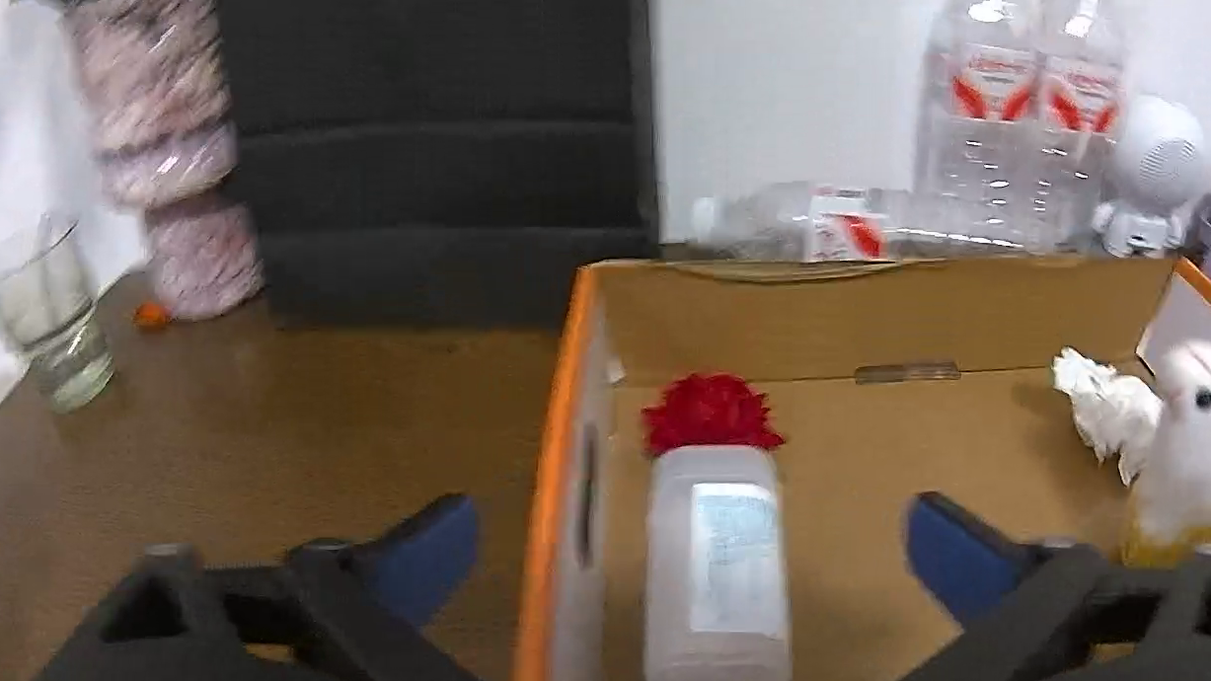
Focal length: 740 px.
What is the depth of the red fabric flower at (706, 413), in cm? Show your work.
True size: about 5.7 cm
Endpoints: (643, 417), (770, 410)
Size in pixels = sqrt((770 - 643)^2 + (417 - 410)^2) = 127 px
Depth = focal length * true size / size in pixels = 740 * 5.7 / 127 = 33.2 cm
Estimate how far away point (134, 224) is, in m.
0.507
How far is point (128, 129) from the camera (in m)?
0.343
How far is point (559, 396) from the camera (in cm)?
25.7
